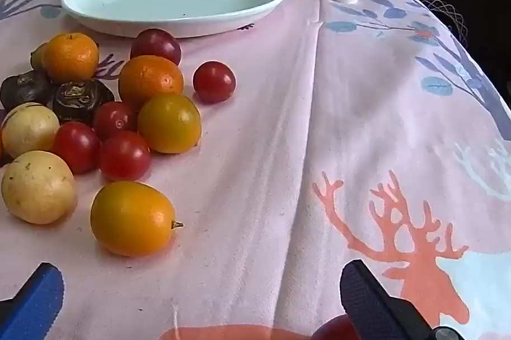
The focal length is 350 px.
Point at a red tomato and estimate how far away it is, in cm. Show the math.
Location: (125, 156)
Edges: (99, 155), (150, 155)
Size in the image = 150 − 99 = 51 px
Physical size ≈ 2.9 cm
Depth = focal length × physical size ÷ size in the image = 350 × 2.9 ÷ 51 = 19.9 cm
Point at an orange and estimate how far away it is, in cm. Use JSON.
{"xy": [69, 55], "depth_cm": 23.6}
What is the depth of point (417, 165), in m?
0.206
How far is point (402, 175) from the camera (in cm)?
20.0
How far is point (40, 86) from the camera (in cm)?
23.7
